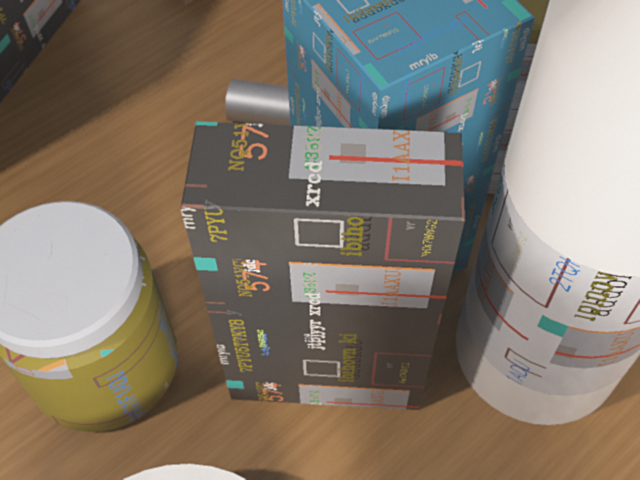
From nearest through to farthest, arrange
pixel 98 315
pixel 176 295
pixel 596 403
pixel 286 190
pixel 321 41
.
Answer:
1. pixel 286 190
2. pixel 321 41
3. pixel 98 315
4. pixel 596 403
5. pixel 176 295

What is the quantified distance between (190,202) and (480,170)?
16.2cm

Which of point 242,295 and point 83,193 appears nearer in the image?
point 242,295

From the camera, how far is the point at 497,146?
1.293 feet

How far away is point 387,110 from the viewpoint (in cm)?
32.1

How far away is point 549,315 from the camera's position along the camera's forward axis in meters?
0.35

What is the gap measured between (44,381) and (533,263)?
218 millimetres

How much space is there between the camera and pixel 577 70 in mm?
256

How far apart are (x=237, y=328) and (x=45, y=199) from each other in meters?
0.20

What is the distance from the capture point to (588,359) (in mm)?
372

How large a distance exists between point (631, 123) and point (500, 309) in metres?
0.14

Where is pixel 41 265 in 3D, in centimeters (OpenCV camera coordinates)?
(-12.2, 1.1, 37.5)

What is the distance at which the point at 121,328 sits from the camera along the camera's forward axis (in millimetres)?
377

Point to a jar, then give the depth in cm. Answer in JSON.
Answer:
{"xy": [82, 317], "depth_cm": 36.1}

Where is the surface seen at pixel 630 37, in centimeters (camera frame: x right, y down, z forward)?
(8.8, -5.7, 24.2)

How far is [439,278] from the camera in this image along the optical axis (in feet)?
1.07

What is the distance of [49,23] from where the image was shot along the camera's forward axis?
58.2 centimetres

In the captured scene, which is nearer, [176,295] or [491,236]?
[491,236]
